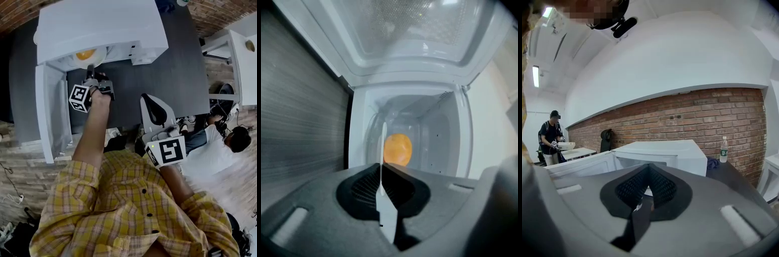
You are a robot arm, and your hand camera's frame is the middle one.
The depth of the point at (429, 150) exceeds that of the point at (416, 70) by 18.4 cm.
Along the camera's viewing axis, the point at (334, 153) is 11.7 cm out.
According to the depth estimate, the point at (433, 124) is 25.6 cm from the camera.
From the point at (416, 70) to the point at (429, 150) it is 28.3 cm.
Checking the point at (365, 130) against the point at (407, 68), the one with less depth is the point at (407, 68).
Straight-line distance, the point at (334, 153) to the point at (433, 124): 30.2 cm.
